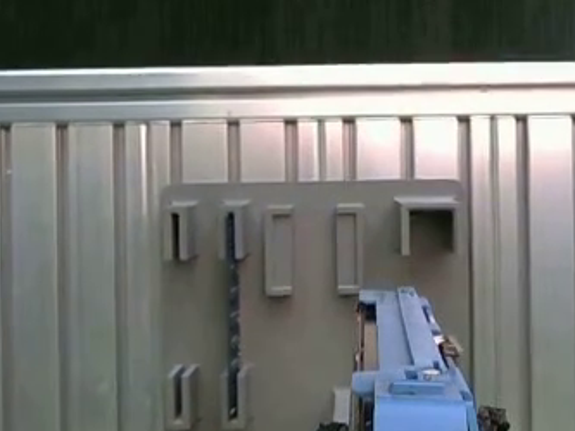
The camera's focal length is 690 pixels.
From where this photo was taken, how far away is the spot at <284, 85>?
It's roughly 46.8cm from the lens.
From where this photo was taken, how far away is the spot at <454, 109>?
It's roughly 45.9cm from the lens.
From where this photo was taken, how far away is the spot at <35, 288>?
It's roughly 49.3cm from the lens.
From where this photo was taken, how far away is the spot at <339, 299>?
It's roughly 46.2cm from the lens.
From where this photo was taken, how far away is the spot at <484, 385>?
It's roughly 46.8cm from the lens.
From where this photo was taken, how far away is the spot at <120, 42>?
It's roughly 131.3cm from the lens.
